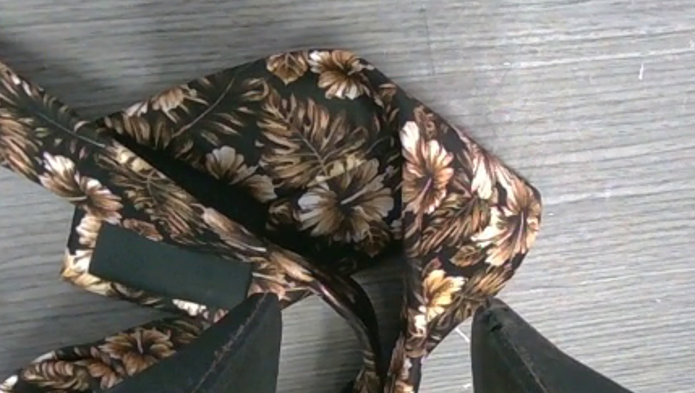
<question>distance the spot at (663, 293) and the spot at (332, 270)
Answer in metres.</question>
<answer>approximately 0.118 metres</answer>
<question>Length of the straight line joining the spot at (306, 88) and the spot at (639, 133) in metres?</question>
<answer>approximately 0.107 metres</answer>
<question>Work out whether the spot at (316, 101) or the spot at (663, 293) is the more distant one.</question>
<answer>the spot at (663, 293)</answer>
<question>what is distance of the spot at (608, 26) to the camera
Answer in metres.</question>
<answer>approximately 0.207 metres</answer>
<question>In the actual world, the spot at (608, 26) is how far from the spot at (316, 101) in metres?</question>
<answer>approximately 0.090 metres</answer>
<question>What is the depth value of the spot at (0, 54) in metres?</question>
<answer>approximately 0.195 metres</answer>
<question>I need to know if the spot at (332, 270) is closer than 0.5 metres to the camera. (yes/no)</question>
<answer>yes</answer>
